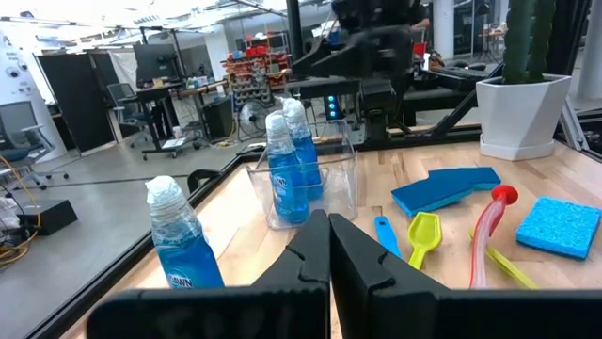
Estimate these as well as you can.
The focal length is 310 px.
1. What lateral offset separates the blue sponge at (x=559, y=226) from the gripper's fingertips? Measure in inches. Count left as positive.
-10.9
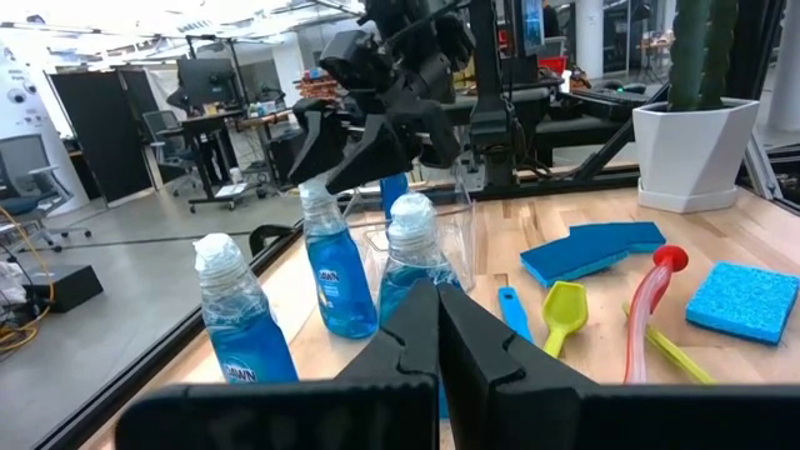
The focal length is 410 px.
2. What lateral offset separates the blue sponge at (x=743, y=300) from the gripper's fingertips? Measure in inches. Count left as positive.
-10.9
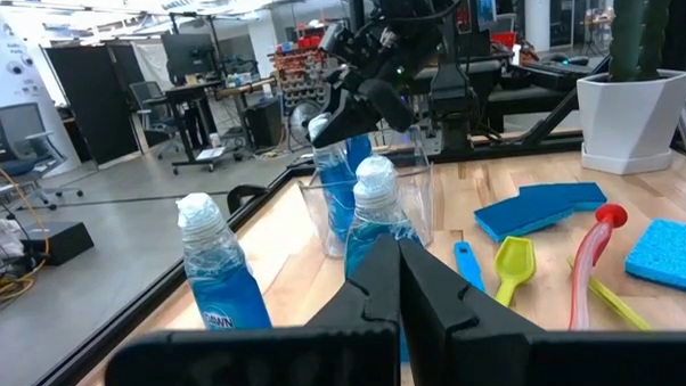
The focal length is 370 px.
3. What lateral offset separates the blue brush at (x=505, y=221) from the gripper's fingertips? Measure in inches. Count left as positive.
-6.1
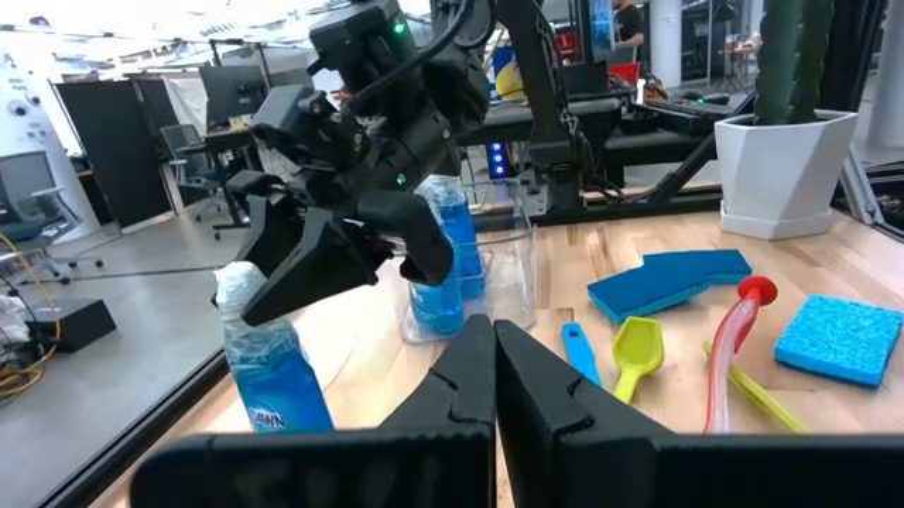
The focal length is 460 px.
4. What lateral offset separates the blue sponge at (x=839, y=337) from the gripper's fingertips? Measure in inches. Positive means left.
-10.8
